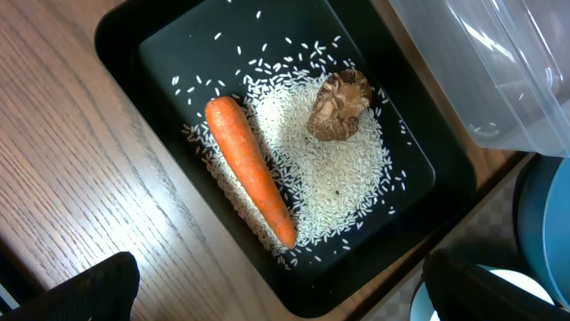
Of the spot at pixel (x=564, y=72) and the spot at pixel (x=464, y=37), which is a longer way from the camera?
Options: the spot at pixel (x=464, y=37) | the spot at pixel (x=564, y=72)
the spot at pixel (x=564, y=72)
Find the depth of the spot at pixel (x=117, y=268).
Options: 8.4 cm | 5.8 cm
8.4 cm
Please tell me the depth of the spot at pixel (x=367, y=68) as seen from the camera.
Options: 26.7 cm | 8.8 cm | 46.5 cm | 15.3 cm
26.7 cm
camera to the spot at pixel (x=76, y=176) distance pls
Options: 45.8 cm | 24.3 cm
24.3 cm
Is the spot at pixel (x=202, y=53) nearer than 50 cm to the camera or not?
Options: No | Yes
Yes
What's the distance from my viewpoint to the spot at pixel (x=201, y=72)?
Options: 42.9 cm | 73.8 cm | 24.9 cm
24.9 cm
